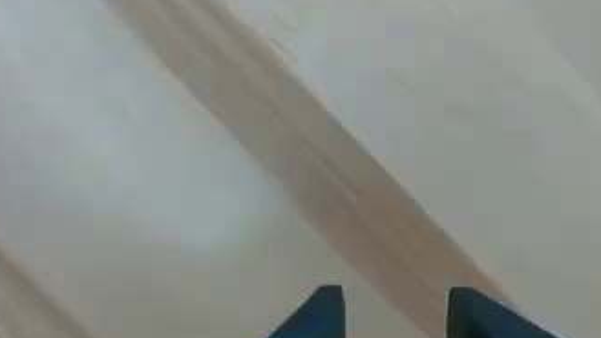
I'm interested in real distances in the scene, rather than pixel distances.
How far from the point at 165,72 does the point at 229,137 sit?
0.069 ft

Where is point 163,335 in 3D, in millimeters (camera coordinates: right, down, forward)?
(-32, 39, 139)

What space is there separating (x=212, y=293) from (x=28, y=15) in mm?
77

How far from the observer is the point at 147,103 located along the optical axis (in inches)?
5.57

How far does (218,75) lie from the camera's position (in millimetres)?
140

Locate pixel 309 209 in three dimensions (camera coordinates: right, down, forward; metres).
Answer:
(0.002, 0.009, 0.136)

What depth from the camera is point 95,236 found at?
0.142m

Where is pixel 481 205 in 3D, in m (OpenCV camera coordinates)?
(0.041, 0.008, 0.130)

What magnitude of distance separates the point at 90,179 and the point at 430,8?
8.7cm

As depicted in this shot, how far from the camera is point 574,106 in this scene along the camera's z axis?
0.421 ft

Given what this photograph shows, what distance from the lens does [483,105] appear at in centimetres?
13.1

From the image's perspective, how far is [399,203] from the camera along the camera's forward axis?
0.436ft

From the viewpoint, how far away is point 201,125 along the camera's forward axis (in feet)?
0.458

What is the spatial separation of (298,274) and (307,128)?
0.033m

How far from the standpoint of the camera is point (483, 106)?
131 mm

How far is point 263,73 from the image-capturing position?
0.138 metres

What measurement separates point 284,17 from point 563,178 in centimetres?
7.2

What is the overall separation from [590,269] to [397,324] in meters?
0.045
